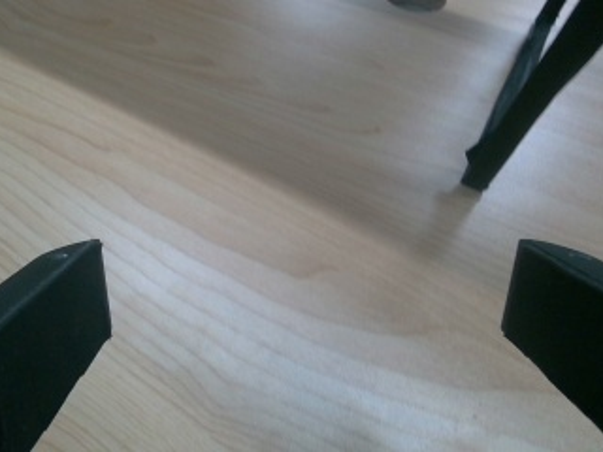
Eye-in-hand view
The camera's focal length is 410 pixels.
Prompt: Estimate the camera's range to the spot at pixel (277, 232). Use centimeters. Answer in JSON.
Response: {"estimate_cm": 23.8}

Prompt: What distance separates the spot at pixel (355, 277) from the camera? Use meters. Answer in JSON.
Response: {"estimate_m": 0.224}

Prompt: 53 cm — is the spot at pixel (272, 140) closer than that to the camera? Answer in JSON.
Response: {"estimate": true}

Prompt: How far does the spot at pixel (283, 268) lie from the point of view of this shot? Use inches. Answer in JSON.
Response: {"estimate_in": 8.8}

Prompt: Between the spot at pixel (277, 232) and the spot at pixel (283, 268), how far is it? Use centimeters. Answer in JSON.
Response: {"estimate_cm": 2.4}

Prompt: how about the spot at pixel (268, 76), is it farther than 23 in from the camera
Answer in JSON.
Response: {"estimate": false}

